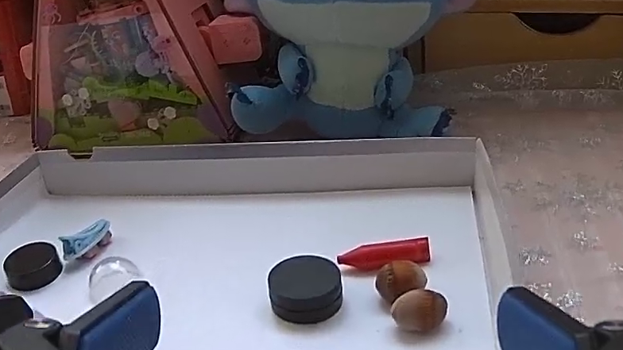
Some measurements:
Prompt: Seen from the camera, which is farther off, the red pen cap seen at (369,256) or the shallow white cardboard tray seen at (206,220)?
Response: shallow white cardboard tray

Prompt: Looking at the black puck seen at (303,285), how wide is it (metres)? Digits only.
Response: 0.032

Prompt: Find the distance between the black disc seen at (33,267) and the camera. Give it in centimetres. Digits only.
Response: 28.4

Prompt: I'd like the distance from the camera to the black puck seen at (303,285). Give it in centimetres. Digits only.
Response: 25.7

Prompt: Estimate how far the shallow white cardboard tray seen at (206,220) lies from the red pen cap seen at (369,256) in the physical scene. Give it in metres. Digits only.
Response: 0.107

